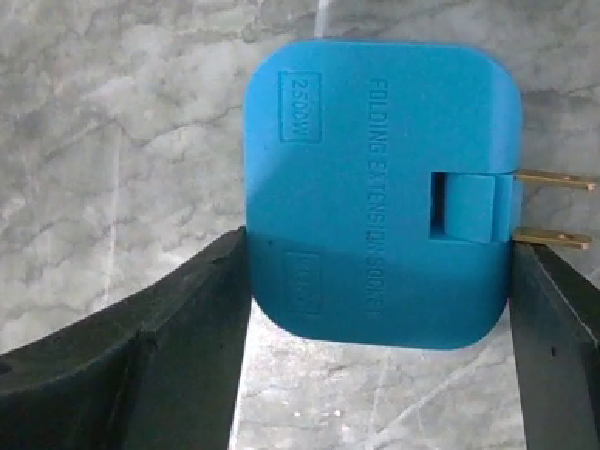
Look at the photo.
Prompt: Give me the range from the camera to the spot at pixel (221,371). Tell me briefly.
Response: Its depth is about 12.3 cm.

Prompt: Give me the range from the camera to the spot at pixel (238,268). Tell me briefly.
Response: Its depth is about 13.5 cm.

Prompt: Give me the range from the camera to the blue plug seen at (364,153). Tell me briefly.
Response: Its depth is about 13.0 cm.

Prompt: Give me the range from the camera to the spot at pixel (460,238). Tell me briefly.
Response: Its depth is about 13.0 cm.

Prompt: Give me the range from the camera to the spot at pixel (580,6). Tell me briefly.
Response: Its depth is about 13.0 cm.

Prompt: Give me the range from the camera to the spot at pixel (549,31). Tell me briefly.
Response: Its depth is about 13.3 cm.

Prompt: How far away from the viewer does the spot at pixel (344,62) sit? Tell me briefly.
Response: The depth is 12.7 cm.

